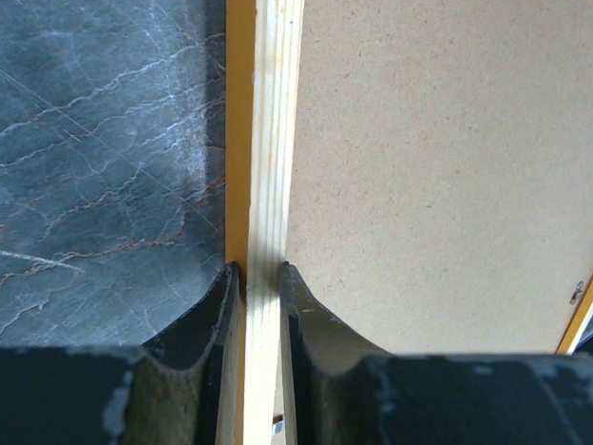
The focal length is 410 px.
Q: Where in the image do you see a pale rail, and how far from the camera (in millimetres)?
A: (265, 136), 124mm
